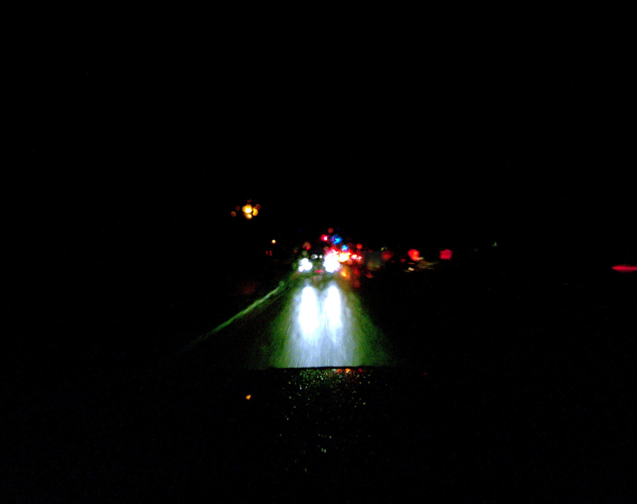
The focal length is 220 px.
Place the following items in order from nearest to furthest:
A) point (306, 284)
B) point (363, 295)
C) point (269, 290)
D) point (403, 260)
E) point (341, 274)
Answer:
point (363, 295) < point (269, 290) < point (306, 284) < point (403, 260) < point (341, 274)

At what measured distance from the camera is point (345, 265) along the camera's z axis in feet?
87.1

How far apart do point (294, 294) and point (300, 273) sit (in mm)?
9572

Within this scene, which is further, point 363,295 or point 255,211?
point 255,211

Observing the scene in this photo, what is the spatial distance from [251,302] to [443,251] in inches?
396

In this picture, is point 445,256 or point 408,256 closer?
point 445,256

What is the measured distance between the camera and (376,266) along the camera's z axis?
25.4 metres

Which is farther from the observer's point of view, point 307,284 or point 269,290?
point 307,284

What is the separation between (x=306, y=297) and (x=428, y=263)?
24.1 ft

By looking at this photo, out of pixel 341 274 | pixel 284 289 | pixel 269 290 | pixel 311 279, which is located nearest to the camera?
pixel 269 290

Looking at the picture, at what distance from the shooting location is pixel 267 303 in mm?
7667

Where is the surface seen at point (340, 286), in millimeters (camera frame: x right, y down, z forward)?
(1027, 1575, 11185)

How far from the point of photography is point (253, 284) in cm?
1180

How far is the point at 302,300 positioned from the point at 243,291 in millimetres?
3235

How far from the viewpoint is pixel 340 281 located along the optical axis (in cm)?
1312

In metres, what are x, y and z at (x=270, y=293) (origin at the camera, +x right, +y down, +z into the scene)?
(-1.98, 1.54, 8.94)

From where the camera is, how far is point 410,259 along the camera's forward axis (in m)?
12.9

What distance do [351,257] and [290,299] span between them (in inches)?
759

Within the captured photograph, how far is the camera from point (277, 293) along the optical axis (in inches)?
375

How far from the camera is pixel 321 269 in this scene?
1411 cm

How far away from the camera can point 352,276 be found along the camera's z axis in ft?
49.5

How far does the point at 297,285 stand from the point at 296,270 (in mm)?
7804

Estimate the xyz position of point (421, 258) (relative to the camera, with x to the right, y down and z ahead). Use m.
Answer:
(5.50, 0.23, 12.05)
